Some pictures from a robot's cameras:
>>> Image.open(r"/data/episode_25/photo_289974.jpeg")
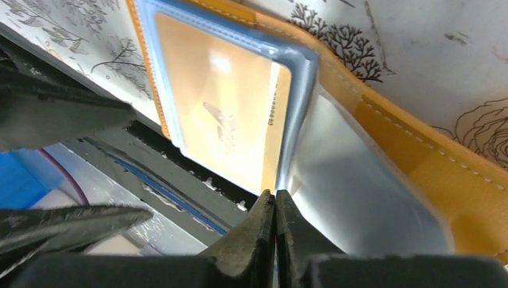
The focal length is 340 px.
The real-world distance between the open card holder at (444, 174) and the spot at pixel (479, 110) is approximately 2.0 cm.
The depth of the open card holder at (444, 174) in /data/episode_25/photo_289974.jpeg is 8.5 cm.
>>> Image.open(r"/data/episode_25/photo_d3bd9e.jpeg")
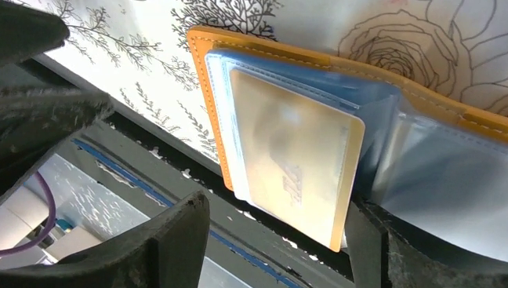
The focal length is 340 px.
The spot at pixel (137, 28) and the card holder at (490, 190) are 15.4 cm apart.
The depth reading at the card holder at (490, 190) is 9.7 cm.
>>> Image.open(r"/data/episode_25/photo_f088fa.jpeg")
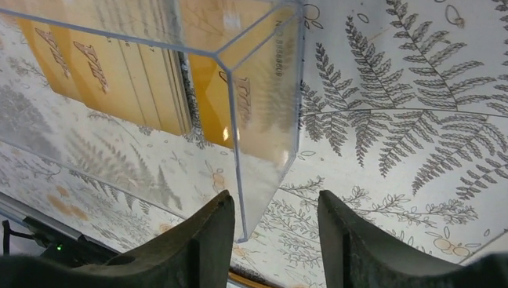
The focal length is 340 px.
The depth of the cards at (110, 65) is 21.7 cm.
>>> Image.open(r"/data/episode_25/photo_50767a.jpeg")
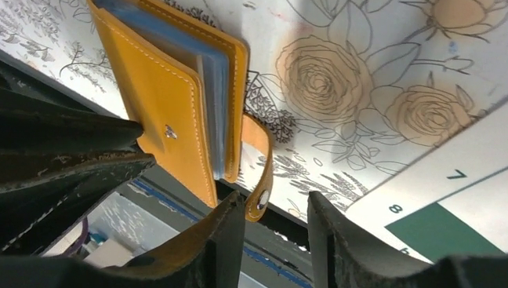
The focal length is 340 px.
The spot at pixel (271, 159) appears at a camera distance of 17.5 cm.
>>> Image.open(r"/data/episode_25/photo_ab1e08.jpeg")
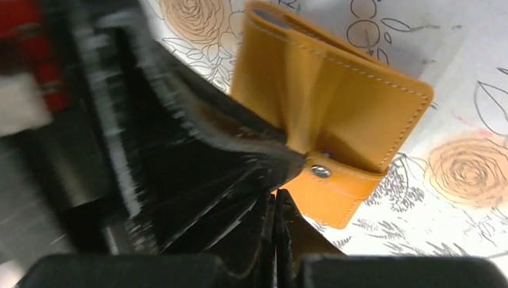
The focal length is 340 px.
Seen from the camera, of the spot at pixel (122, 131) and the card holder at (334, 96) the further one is the card holder at (334, 96).
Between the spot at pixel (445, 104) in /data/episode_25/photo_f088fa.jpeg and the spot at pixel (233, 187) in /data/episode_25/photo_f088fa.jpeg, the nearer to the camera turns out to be the spot at pixel (445, 104) in /data/episode_25/photo_f088fa.jpeg.
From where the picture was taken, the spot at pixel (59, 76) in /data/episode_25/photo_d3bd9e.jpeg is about 24.2 cm away.
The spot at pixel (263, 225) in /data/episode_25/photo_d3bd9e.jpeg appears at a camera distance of 22.1 cm.
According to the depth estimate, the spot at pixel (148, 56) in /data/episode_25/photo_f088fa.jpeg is 19.6 cm from the camera.
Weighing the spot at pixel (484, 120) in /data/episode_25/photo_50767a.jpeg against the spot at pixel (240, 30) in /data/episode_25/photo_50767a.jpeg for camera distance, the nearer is the spot at pixel (484, 120) in /data/episode_25/photo_50767a.jpeg.
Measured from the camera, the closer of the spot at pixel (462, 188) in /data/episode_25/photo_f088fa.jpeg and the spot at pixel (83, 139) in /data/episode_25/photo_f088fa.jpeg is the spot at pixel (462, 188) in /data/episode_25/photo_f088fa.jpeg.
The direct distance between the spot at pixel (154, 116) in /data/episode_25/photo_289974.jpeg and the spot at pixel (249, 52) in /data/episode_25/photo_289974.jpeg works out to 11.2 cm.
